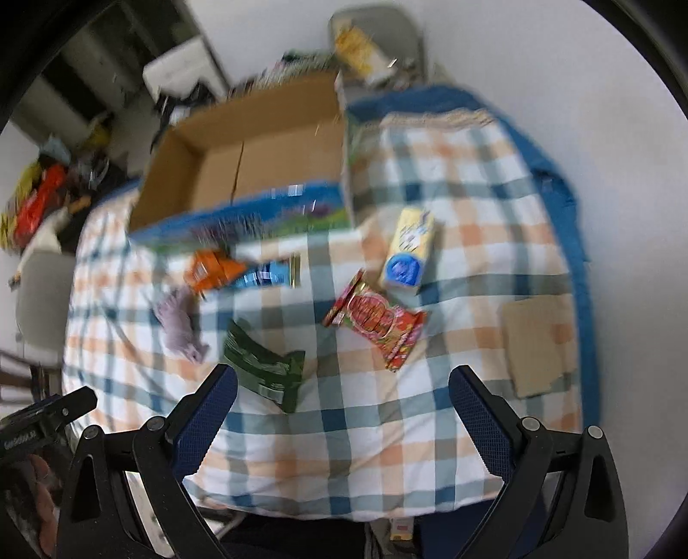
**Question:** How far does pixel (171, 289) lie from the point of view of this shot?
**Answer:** It's 407mm away.

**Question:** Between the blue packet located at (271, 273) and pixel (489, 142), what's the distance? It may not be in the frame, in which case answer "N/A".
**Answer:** Around 456mm, point to point.

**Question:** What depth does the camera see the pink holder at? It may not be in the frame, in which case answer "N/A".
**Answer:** N/A

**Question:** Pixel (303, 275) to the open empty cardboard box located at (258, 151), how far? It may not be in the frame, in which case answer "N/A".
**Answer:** I get 291mm.

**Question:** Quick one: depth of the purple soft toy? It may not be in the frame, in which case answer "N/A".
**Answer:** Estimated at 353mm.

